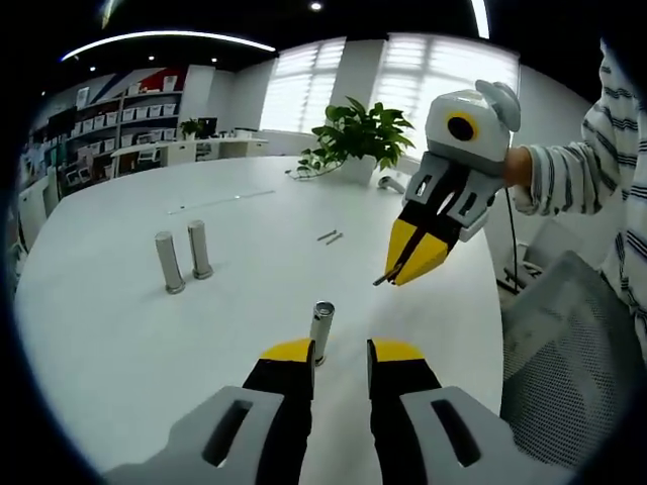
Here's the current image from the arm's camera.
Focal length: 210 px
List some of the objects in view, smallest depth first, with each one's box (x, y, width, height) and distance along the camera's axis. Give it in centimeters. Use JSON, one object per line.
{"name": "silver metal cylinder", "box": [310, 301, 25, 65], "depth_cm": 13.3}
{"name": "silver metal cylinder", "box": [155, 231, 30, 63], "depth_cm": 17.9}
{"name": "silver metal cylinder", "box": [188, 220, 25, 60], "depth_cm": 21.1}
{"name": "green potted plant", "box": [295, 97, 118, 88], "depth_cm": 73.6}
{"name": "green potted plant", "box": [180, 118, 22, 22], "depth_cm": 220.4}
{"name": "computer monitor", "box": [198, 117, 19, 22], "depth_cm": 262.9}

